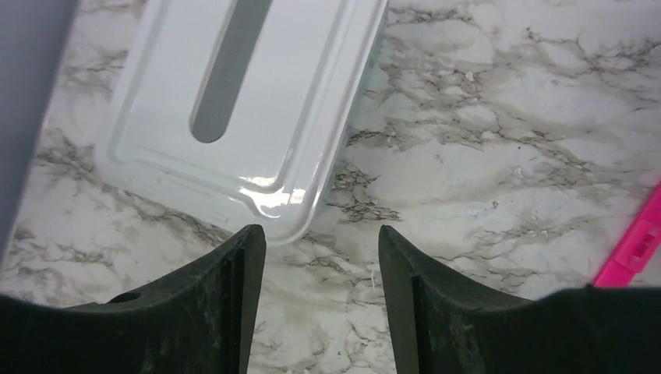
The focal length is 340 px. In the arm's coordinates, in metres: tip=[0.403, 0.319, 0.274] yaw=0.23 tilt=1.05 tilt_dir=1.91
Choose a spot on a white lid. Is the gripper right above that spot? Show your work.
White lid: pixel (242, 179)
Going straight down, the gripper lands at: (372, 239)
Error right in the image ≈ -0.087 m
Error up in the image ≈ 0.046 m
Image right, in the arm's axes = (cos(yaw), sin(yaw)) = (cos(0.23), sin(0.23)) = (0.974, 0.228)
Image up, in the arm's axes = (-sin(yaw), cos(yaw)) = (-0.228, 0.974)
Move = error right × image right + error up × image up = -0.087 × (0.974, 0.228) + 0.046 × (-0.228, 0.974) = (-0.095, 0.025) m
New position = tip + move = (0.403, 0.319) + (-0.095, 0.025) = (0.308, 0.344) m
Distance to move = √((-0.095)² + 0.025²) = 0.098 m
Lined up (within 0.02 m)? 0.098 ≥ 0.02, so no
